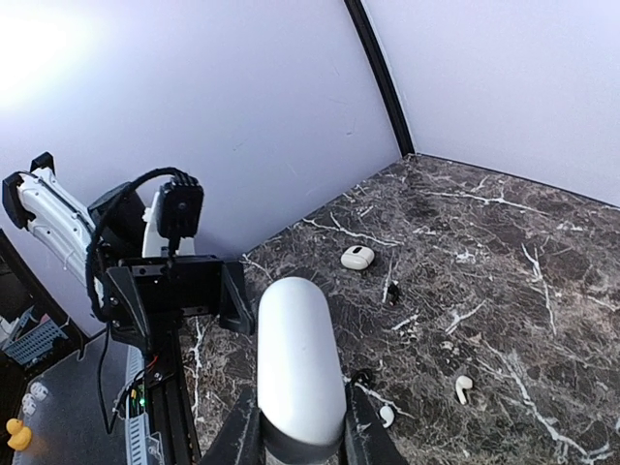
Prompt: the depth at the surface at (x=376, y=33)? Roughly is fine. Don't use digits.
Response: Seventy-two centimetres.

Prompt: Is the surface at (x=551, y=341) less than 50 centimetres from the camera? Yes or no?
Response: Yes.

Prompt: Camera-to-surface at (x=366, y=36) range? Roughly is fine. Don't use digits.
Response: Seventy-three centimetres.

